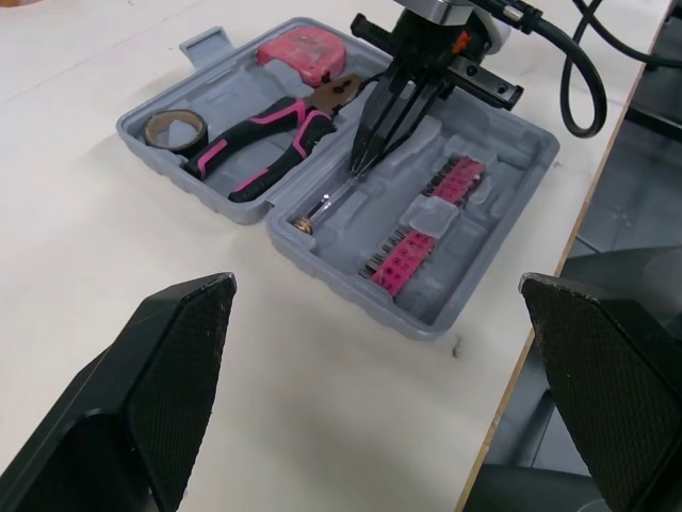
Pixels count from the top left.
<question>Guess how far the tape roll located at <160, 123> is from the lens.</question>
<answer>29.1 cm</answer>
<question>Need depth of the tool case located at <228, 88> from the camera.</question>
<answer>32.0 cm</answer>
<question>Find the true width of the tape roll located at <160, 123>.</question>
<answer>4.6 cm</answer>
